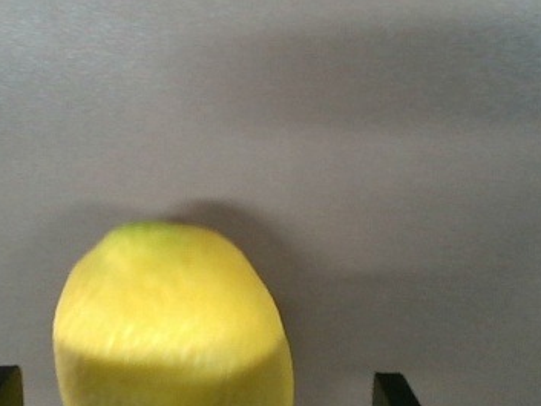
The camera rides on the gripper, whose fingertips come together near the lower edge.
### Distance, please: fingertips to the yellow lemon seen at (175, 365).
0.028m

